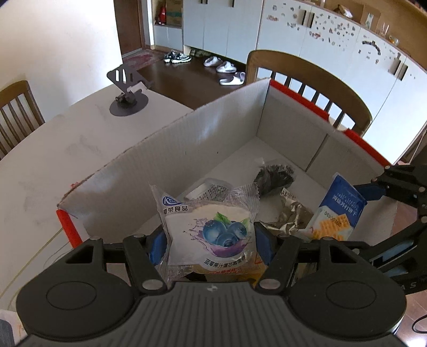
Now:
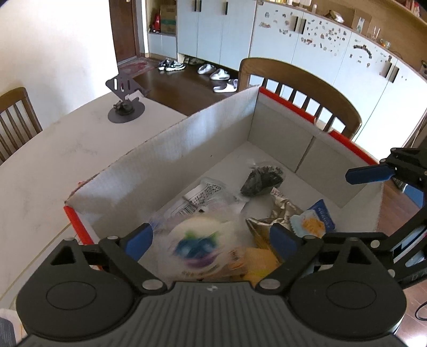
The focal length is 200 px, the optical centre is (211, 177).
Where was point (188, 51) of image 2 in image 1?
[194, 43]
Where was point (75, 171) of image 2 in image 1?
[75, 167]
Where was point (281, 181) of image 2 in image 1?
[291, 181]
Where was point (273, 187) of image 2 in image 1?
[283, 188]
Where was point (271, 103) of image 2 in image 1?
[282, 97]
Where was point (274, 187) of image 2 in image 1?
[284, 188]
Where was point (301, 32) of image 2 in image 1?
[309, 26]
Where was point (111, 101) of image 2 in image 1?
[113, 93]
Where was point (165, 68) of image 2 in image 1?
[171, 61]
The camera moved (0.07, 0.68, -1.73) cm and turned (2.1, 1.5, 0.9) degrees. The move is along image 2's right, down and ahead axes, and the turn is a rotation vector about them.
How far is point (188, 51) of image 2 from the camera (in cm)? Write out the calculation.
Same point in image 1: (194, 43)
Lens distortion: too large to triangulate
Depth by eye ≈ 203.0 cm
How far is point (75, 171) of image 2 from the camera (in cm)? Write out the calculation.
Same point in image 1: (75, 167)
Lens distortion: too large to triangulate
Depth by eye ≈ 28.2 cm
